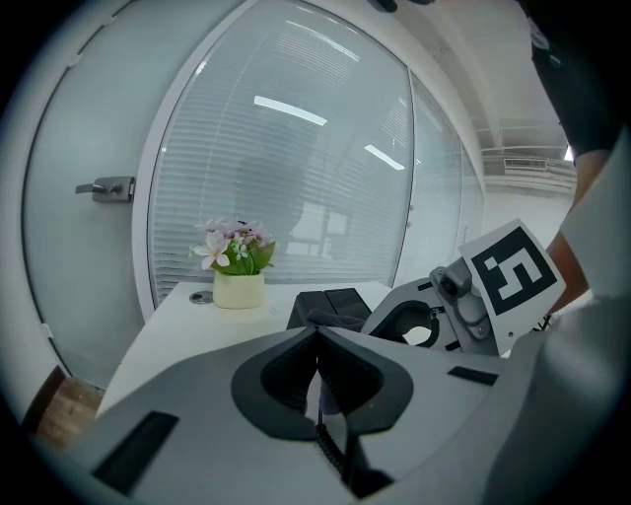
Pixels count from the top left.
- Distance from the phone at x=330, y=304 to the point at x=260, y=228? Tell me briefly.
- Estimated: 242 mm.
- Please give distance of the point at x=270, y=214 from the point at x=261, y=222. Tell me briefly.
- approx 37 mm
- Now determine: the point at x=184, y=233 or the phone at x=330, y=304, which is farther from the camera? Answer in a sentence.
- The more distant is the point at x=184, y=233.
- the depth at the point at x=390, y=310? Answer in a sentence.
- It's 151 mm away.
